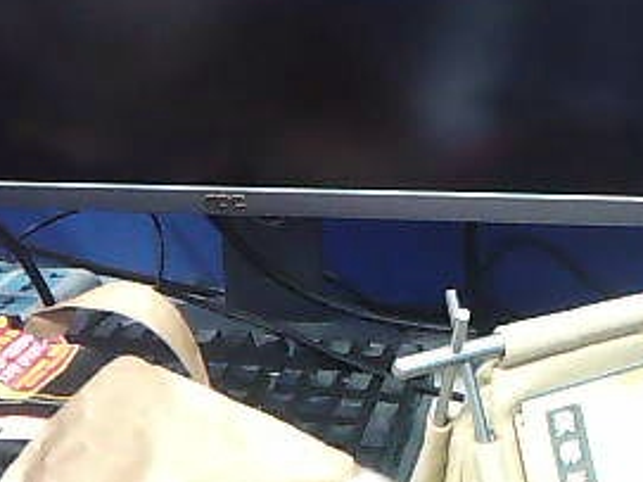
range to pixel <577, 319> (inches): 16.8
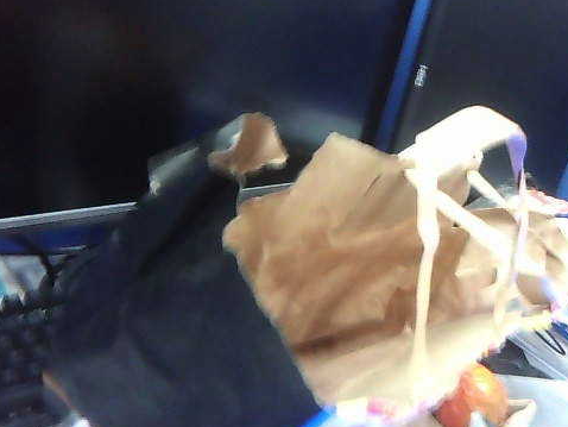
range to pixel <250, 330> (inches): 7.6
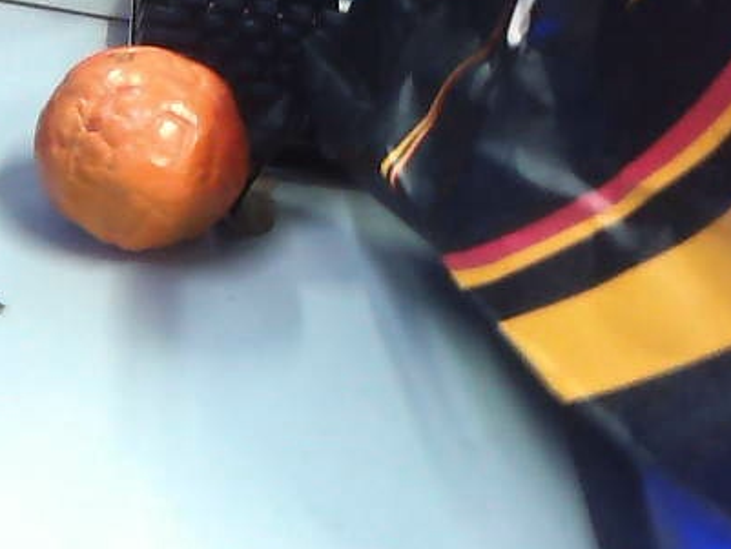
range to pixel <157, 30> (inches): 16.1
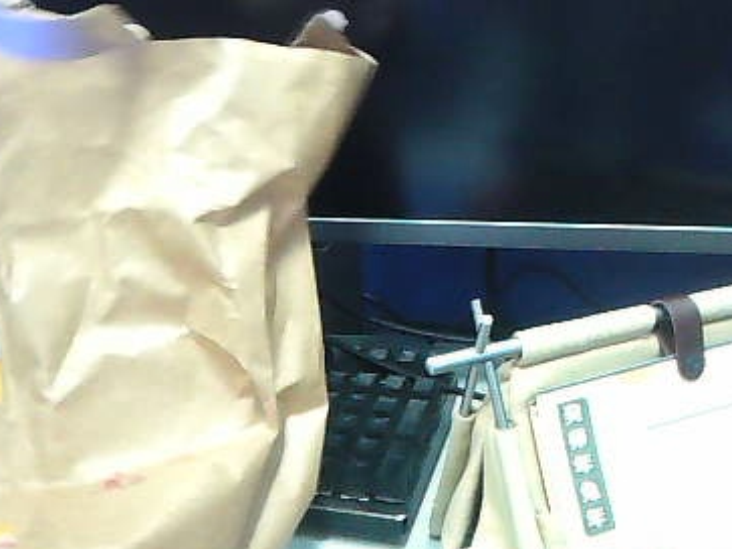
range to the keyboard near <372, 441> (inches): 21.2
